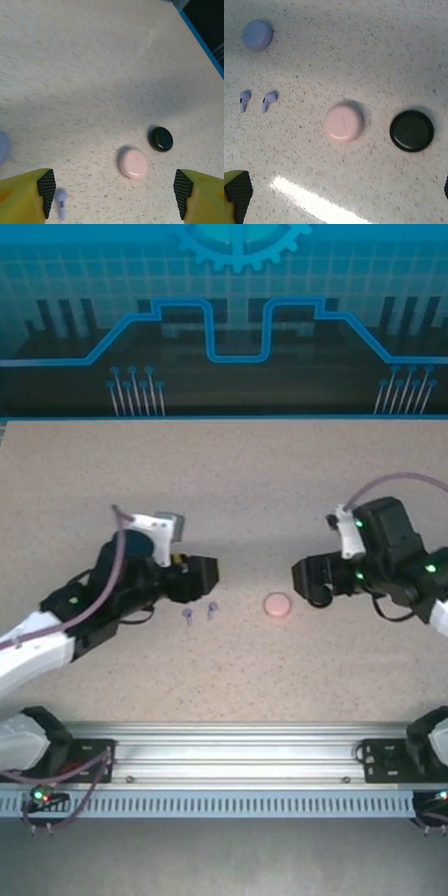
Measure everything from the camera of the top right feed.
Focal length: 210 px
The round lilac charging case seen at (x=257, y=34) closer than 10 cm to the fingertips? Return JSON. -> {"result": false}
